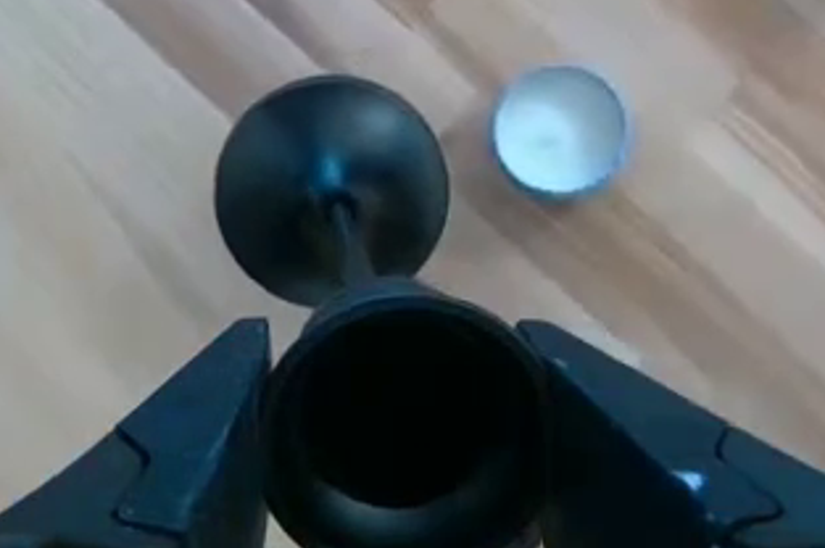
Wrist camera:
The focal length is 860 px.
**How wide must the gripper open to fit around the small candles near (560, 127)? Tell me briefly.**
The estimated width of the small candles near (560, 127) is 0.06 metres.

